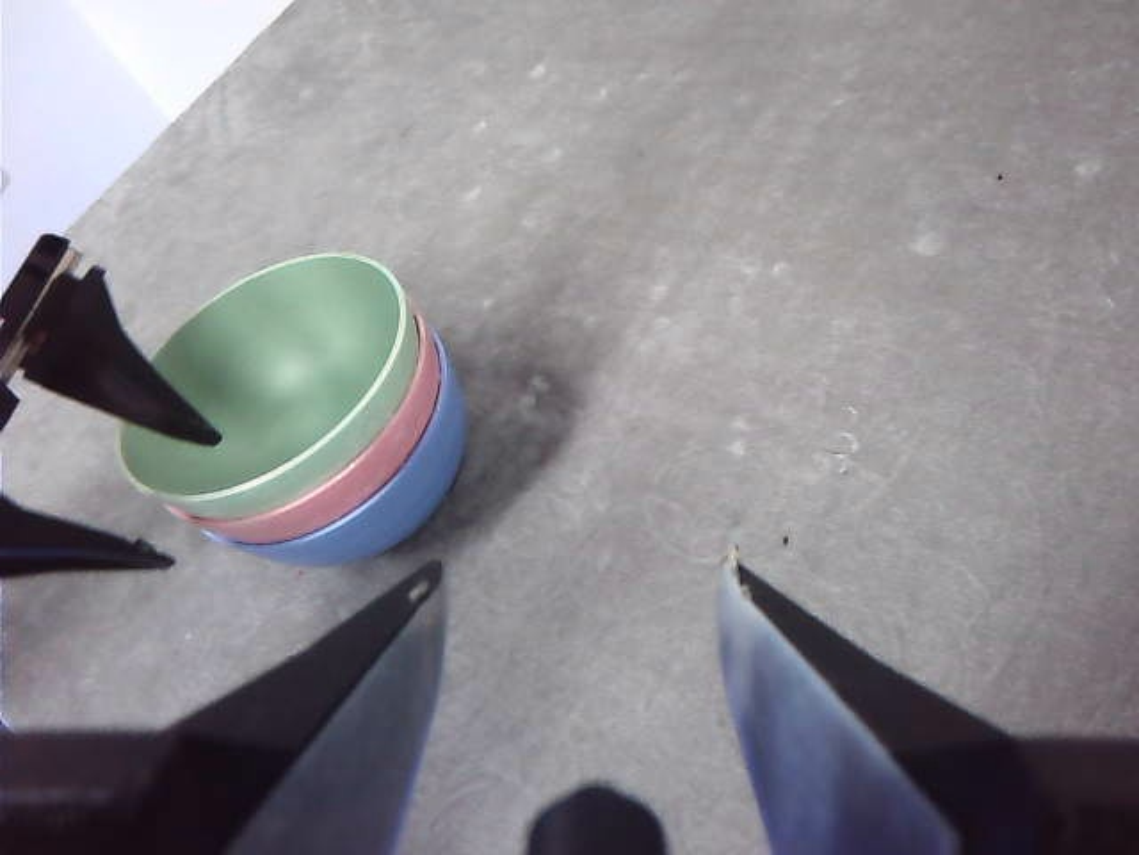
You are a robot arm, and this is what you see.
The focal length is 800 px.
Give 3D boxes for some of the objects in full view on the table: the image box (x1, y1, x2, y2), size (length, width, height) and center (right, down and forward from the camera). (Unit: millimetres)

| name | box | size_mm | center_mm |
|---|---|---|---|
| blue bowl | [206, 335, 466, 565] | [136, 45, 61] | [-85, 38, 407] |

